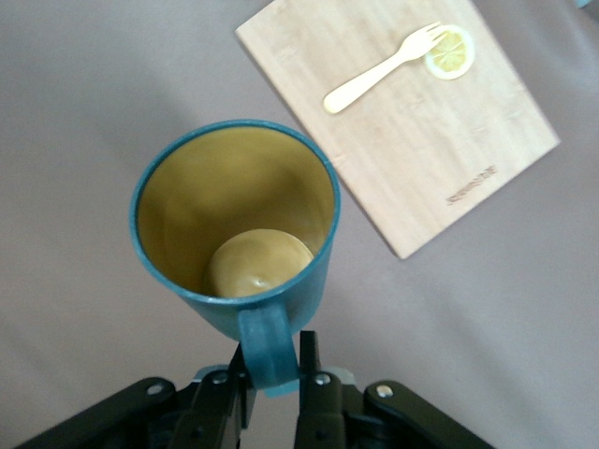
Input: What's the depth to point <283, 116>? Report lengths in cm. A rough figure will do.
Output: around 43 centimeters
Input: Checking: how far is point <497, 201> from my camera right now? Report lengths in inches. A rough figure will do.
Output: around 18 inches
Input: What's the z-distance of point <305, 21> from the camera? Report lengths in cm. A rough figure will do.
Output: around 40 centimeters
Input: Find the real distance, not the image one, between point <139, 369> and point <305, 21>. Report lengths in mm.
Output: around 461 millimeters
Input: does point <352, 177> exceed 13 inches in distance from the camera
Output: yes
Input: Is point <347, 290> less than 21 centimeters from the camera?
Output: no
